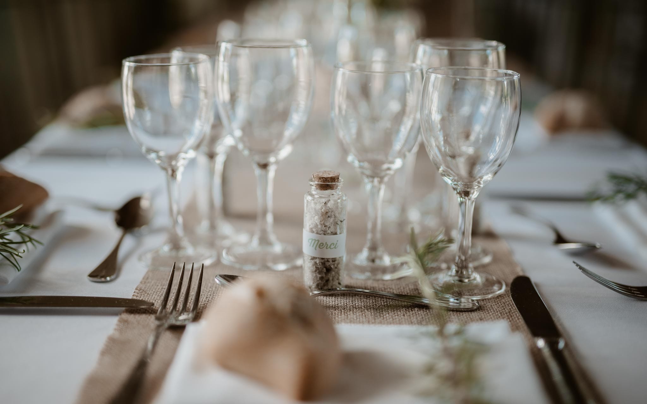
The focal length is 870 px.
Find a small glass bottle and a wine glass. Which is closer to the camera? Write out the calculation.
Small glass bottle: at (325, 231), depth ≈ 54.7 cm
Wine glass: at (264, 128), depth ≈ 61.4 cm
Depths: 54.7 < 61.4
Closer to the camera: small glass bottle
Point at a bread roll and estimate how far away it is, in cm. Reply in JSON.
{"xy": [274, 337], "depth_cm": 43.3}
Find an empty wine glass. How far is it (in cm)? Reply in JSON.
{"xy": [468, 152], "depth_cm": 53.4}
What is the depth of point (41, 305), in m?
0.52
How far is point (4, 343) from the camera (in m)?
0.49
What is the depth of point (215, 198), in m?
0.70
